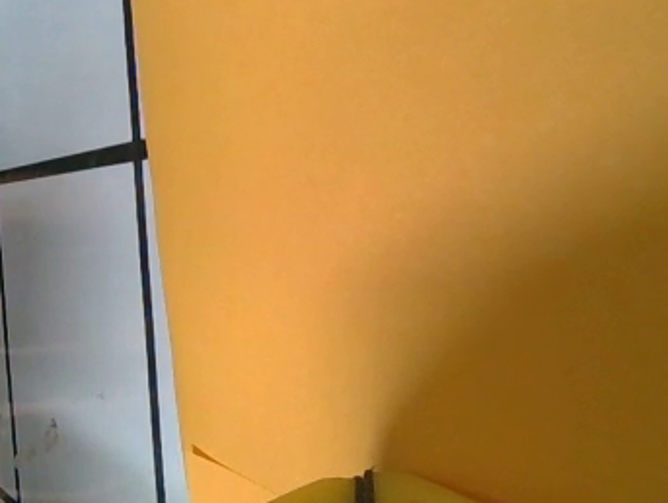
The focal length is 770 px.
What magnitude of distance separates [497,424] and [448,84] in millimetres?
36

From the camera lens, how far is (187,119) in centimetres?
12.7

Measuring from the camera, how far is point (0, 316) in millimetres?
234

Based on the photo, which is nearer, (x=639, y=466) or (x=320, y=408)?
(x=639, y=466)

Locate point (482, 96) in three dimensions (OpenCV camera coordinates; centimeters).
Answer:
(1.5, -1.6, 7.8)

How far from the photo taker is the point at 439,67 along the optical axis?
0.08 m

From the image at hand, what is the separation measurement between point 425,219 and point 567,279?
0.02 metres

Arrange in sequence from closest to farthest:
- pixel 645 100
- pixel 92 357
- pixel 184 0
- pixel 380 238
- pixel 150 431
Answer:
pixel 645 100 < pixel 380 238 < pixel 184 0 < pixel 150 431 < pixel 92 357

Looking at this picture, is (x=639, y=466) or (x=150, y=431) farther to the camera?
(x=150, y=431)

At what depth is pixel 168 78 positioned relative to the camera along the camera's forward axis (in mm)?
131

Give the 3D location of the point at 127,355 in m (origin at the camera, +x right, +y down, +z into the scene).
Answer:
(-0.043, 0.022, 0.163)

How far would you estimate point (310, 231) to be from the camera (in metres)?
0.10

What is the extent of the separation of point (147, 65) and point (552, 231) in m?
0.09

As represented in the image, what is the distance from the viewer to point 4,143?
0.716ft

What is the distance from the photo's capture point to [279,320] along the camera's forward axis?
0.11 metres

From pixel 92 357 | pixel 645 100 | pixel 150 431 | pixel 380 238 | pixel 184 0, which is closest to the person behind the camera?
pixel 645 100

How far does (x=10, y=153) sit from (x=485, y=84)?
0.566 feet

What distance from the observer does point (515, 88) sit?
7.5cm

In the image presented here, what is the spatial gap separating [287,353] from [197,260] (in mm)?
28

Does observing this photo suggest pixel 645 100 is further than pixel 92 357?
No

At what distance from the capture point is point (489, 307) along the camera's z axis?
0.08 meters

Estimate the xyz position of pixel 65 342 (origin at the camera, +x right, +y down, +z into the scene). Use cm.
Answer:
(-6.6, 2.2, 19.1)

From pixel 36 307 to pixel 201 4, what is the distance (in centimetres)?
11.9
